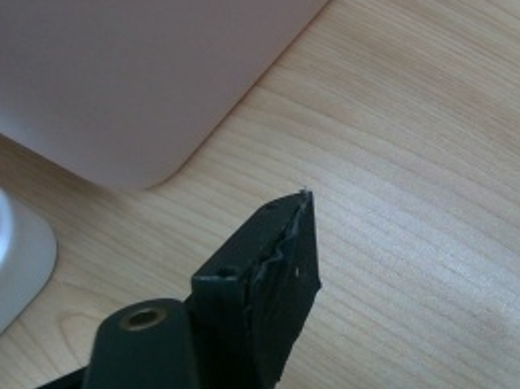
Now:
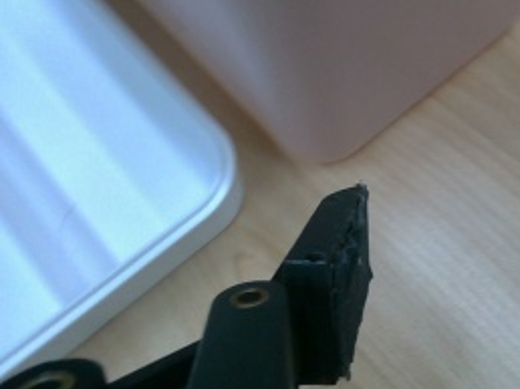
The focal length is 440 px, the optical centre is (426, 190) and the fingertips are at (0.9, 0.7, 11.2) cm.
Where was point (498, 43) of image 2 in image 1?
[325, 12]
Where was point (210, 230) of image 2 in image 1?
[13, 297]
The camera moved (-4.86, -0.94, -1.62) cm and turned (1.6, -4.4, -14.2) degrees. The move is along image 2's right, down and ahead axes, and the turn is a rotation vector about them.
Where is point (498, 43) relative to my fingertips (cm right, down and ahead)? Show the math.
In image 1: (325, 12)
Lens distortion: small
Without the rotation = (325, 12) rotated by (-1.6, 4.4, 14.2) degrees = (405, 13)
Disparity in x = 405 - 498 = -93 px
Pixels from centre = 405 - 426 = -21 px
Depth = (focal length * move right - pixels from centre * move ahead) / disparity = (440 * (-4.86) - (-21) * (-1.62)) / (-93) = (-2138.4 - 34.02) / (-93) = -2172.42 / (-93) = 23.4 cm
Right of the camera = (x - centre x) * depth / focal length = (498 - 426) * 23.4 / 440 = 3.8 cm
Down from the camera = (y - centre y) * depth / focal length = (43 - 190) * 23.4 / 440 = -7.8 cm
Offset = (right, down, depth) - fingertips = (3.8, -7.8, 23.4) - (0.9, 0.7, 11.2) = (2.9, -8.5, 12.2) cm
Between the fingers? no
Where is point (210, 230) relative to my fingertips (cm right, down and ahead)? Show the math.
In image 1: (13, 297)
Lens distortion: small
Without the rotation = (13, 297) rotated by (-1.6, 4.4, 14.2) degrees = (57, 208)
Disparity in x = 57 - 210 = -153 px
Pixels from centre = 57 - 426 = -369 px
Depth = (focal length * move right - pixels from centre * move ahead) / disparity = (440 * (-4.86) - (-369) * (-1.62)) / (-153) = (-2138.4 - 597.78) / (-153) = -2736.18 / (-153) = 17.9 cm
Right of the camera = (x - centre x) * depth / focal length = (210 - 426) * 17.9 / 440 = -8.8 cm
Down from the camera = (y - centre y) * depth / focal length = (230 - 190) * 17.9 / 440 = 1.6 cm
Offset = (right, down, depth) - fingertips = (-8.8, 1.6, 17.9) - (0.9, 0.7, 11.2) = (-9.7, 0.9, 6.7) cm
Between the fingers? no
